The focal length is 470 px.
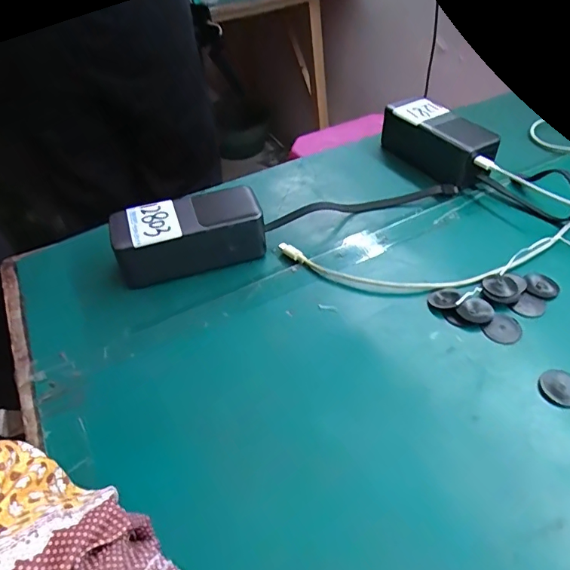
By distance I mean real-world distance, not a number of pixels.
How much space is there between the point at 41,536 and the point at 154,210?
26.1cm

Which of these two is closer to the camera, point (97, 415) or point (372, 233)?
point (97, 415)

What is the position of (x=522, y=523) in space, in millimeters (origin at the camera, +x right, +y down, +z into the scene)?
(136, 136, 267)

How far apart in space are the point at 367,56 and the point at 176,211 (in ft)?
3.585

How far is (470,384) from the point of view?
0.329 metres

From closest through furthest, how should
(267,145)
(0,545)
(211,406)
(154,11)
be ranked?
(0,545), (211,406), (154,11), (267,145)

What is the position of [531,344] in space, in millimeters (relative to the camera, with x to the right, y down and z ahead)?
(184, 44, 350)

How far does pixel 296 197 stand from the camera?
49.1 centimetres

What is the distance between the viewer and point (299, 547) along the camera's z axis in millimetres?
272

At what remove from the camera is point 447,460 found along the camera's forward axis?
29.5 centimetres

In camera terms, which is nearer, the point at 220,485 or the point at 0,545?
the point at 0,545

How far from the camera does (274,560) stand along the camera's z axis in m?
0.271

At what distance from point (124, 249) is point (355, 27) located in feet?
3.742

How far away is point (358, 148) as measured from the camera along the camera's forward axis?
55.2cm

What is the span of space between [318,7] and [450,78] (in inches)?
17.47

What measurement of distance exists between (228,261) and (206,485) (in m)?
0.189

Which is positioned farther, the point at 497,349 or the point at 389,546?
the point at 497,349

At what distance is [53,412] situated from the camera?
328 millimetres

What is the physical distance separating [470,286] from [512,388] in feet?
0.313

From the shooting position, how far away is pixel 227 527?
11.37 inches

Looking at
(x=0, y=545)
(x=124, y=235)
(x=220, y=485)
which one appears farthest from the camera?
(x=124, y=235)

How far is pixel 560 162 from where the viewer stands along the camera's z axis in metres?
0.517

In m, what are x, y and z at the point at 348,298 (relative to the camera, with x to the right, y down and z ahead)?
(0.054, 0.011, 0.393)
